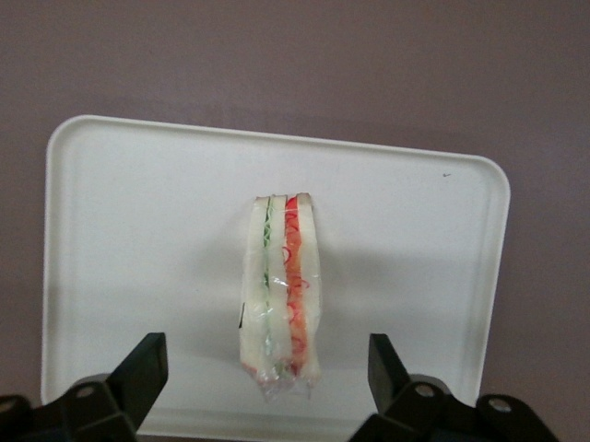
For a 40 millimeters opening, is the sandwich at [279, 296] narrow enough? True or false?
False
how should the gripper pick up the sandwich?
close on its sides gently so the soft bread doesn't get squashed.
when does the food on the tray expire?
can't tell from the photo
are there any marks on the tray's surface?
yes, there's a tiny dark mark near its top right corner.
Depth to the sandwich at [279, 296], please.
235 millimeters
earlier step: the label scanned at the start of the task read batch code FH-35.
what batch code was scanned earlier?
the batch code was FH-35.
